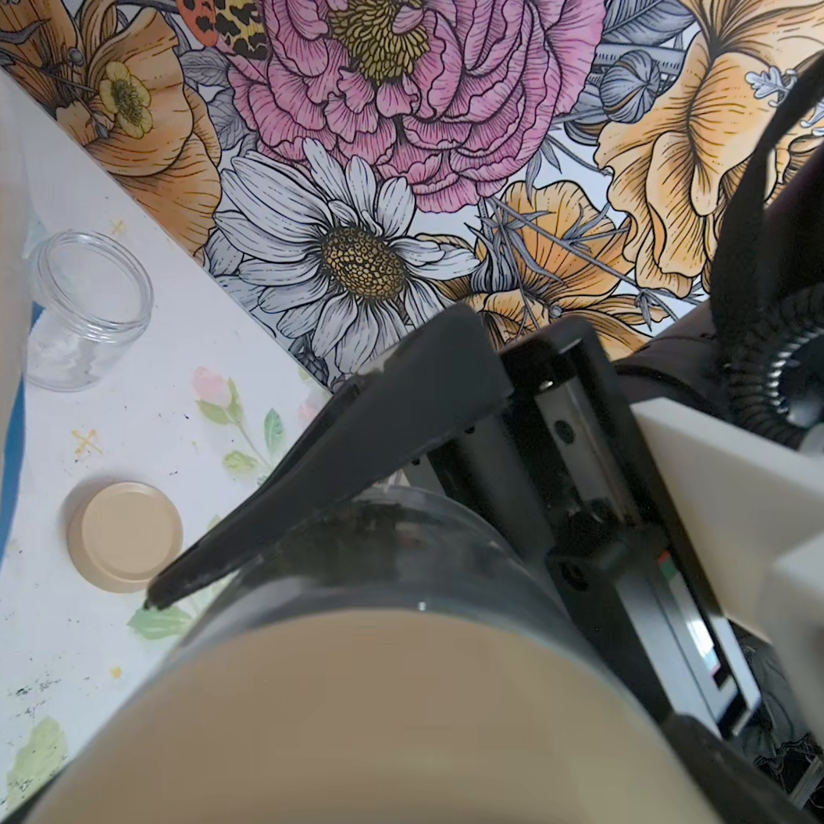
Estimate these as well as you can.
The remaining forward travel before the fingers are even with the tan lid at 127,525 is 29 centimeters.
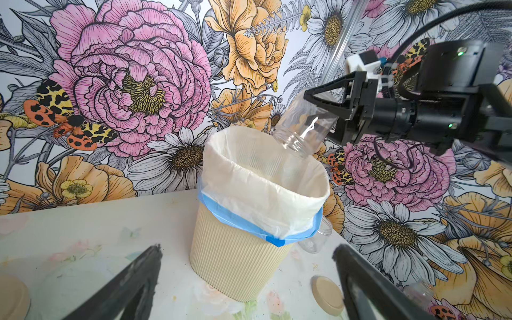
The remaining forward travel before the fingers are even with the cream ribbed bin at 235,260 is 16 centimeters.
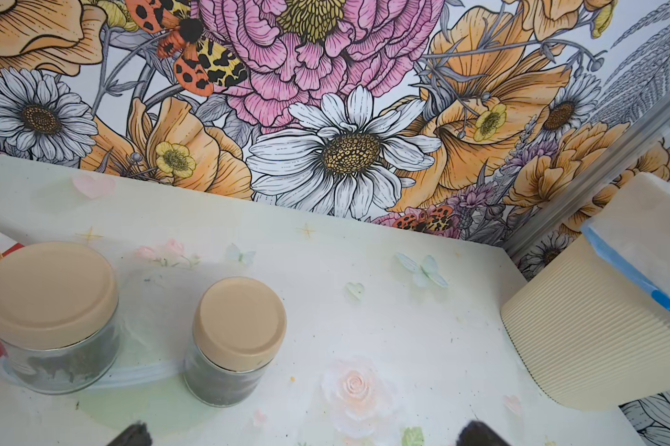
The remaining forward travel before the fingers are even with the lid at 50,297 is 14 centimeters.
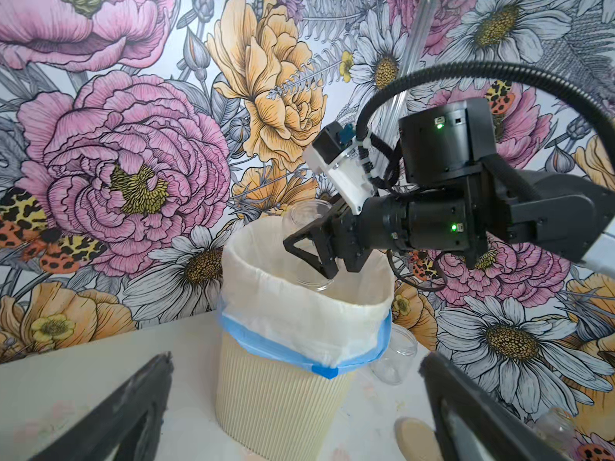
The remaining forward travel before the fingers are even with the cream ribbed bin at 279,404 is 15 centimeters.
